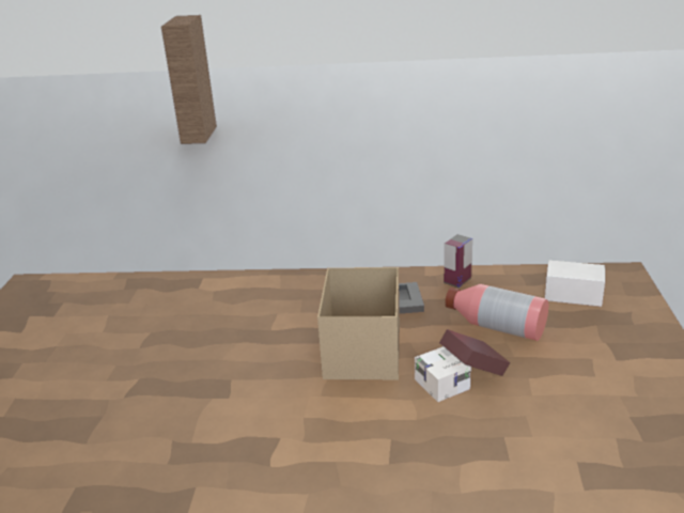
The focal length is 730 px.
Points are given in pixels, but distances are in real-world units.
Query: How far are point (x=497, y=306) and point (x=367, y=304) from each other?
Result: 0.181m
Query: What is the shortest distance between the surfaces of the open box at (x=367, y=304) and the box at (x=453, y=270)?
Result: 0.135m
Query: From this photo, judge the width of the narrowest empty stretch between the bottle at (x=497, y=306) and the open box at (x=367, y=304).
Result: 0.066m
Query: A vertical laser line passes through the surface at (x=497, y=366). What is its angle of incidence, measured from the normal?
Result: 90°
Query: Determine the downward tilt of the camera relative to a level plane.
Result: 28°
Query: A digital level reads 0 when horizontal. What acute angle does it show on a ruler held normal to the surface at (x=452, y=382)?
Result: 0°
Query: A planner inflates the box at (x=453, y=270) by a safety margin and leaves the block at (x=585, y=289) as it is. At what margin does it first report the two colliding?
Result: 0.115m
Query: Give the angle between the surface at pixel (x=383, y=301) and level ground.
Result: 90°
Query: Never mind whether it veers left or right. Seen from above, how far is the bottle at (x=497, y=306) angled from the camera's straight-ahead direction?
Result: 58°
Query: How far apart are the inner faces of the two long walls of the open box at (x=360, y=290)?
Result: 0.095m
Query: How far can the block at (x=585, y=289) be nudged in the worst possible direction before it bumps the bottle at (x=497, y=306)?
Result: 0.067m
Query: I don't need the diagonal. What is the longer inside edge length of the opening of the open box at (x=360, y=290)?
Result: 0.123m
